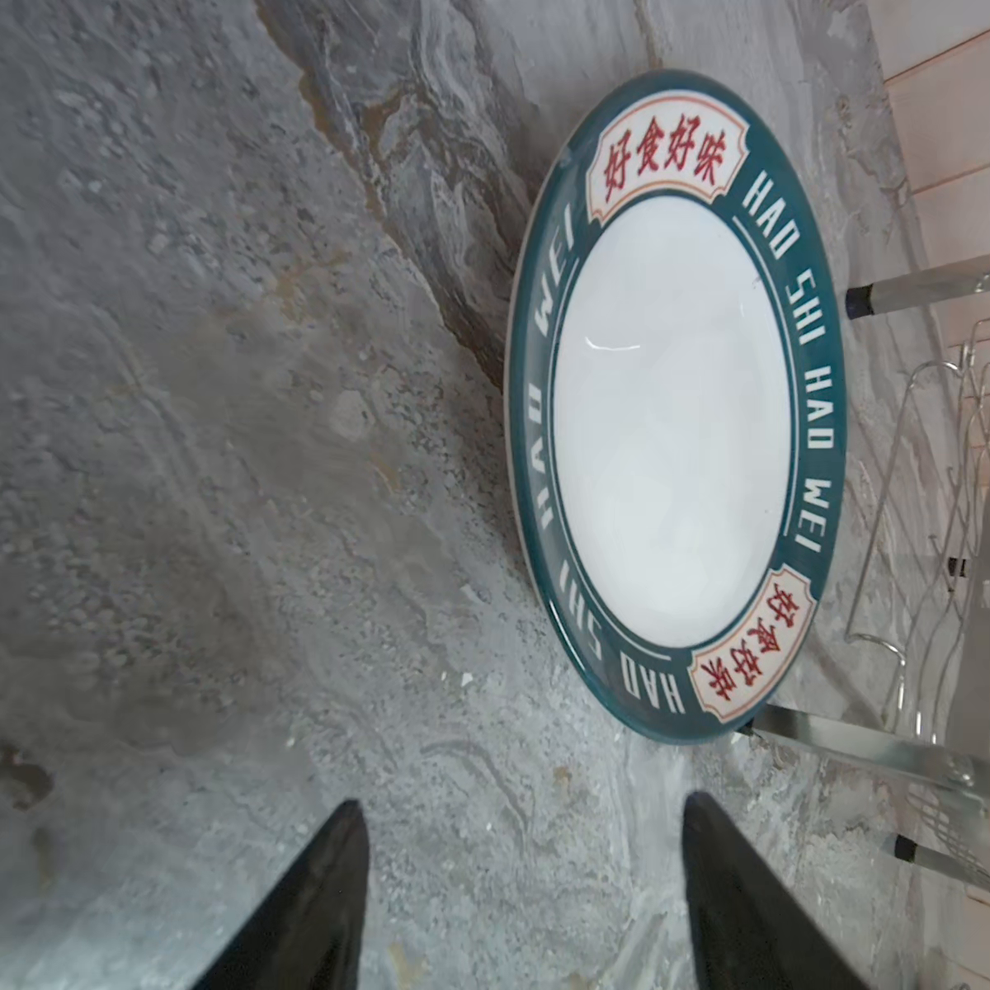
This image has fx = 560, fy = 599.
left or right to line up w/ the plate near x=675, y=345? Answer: Right
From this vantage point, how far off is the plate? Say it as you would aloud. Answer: Twenty centimetres
